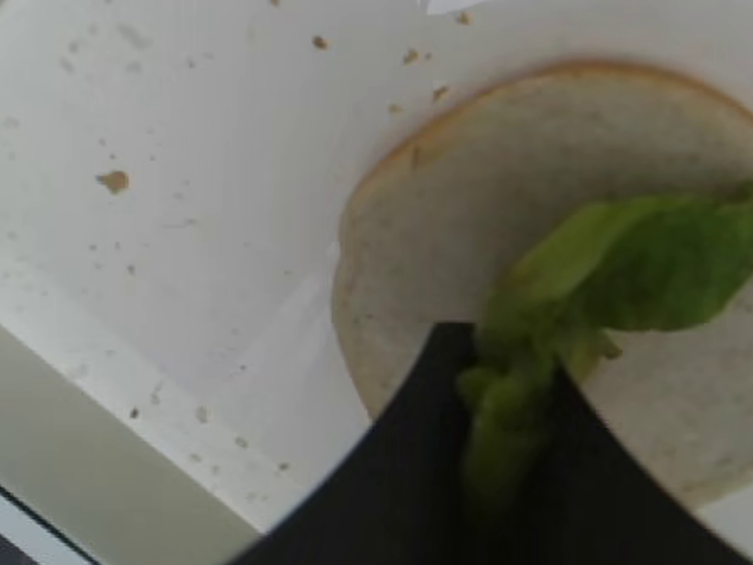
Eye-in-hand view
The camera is 14.1 centimetres above the table.
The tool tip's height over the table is 4.5 centimetres.
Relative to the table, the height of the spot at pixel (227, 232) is 0.0 centimetres.
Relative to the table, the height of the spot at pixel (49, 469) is 1.6 centimetres.
